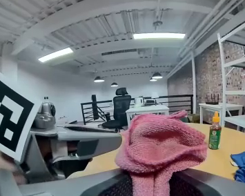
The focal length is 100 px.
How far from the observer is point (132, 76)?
552.9 centimetres

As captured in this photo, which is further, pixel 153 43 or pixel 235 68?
pixel 153 43

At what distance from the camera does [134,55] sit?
411.6 cm

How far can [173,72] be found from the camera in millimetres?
4896

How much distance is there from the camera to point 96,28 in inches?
112.72

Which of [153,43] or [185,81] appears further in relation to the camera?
[185,81]

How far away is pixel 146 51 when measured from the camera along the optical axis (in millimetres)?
4121

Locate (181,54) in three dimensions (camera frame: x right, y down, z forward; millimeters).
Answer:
(2232, -1830, 3655)

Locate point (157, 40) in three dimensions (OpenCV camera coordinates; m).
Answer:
(1.048, -1.939, 3.152)

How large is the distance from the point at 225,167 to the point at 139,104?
2.35 m

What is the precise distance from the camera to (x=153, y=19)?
238.3cm

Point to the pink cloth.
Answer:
[160,143]

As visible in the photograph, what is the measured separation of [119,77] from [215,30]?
4664 mm

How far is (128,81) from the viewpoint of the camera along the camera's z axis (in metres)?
5.57

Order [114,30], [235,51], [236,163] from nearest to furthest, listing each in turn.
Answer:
[236,163] < [235,51] < [114,30]

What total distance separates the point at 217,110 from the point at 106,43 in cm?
387.1

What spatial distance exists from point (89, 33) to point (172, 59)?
12.357 feet

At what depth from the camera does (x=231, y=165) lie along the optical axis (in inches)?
7.32
